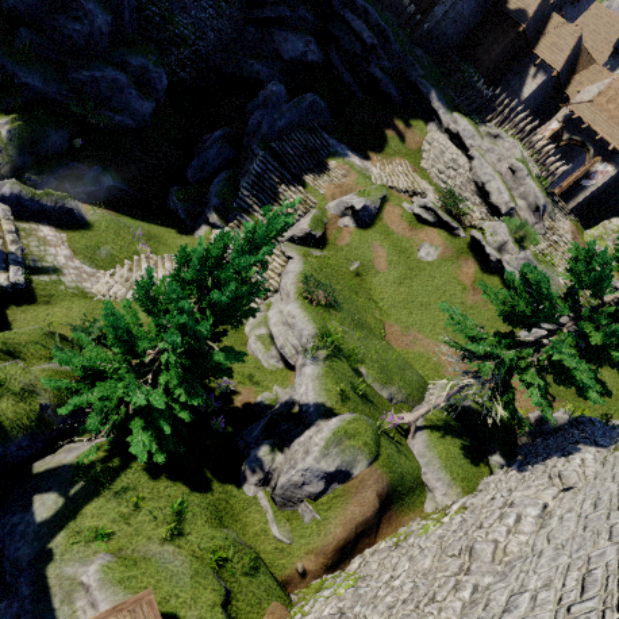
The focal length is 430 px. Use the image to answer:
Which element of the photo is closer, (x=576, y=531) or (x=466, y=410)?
(x=576, y=531)

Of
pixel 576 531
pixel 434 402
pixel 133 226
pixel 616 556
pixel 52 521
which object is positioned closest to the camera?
pixel 616 556

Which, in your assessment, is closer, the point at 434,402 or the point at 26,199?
the point at 434,402

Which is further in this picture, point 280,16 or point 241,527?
point 280,16

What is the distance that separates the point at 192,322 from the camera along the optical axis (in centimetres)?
887

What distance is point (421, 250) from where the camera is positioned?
77.6ft

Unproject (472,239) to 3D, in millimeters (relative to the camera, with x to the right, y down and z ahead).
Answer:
(8502, -3540, 23738)

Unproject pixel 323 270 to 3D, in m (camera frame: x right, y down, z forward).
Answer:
(0.61, -1.73, 20.74)

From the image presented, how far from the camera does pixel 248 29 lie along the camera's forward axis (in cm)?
2883

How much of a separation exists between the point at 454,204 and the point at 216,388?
1755cm

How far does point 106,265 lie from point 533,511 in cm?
1676

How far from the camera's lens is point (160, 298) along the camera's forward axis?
10921 mm

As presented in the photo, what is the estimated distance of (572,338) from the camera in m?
12.2

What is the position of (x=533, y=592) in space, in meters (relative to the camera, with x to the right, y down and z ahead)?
(3.14, 4.00, 5.95)

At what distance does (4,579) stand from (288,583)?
676cm

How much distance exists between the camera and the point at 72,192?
70.9ft

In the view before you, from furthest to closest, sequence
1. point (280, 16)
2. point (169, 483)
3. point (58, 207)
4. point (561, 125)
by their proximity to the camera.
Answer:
1. point (561, 125)
2. point (280, 16)
3. point (58, 207)
4. point (169, 483)

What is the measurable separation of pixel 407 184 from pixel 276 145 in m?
8.49

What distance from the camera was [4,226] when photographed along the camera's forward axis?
605 inches

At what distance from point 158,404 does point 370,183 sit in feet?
68.0

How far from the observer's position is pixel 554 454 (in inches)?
506

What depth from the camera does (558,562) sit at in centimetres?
649

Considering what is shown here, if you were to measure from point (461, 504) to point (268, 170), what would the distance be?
733 inches
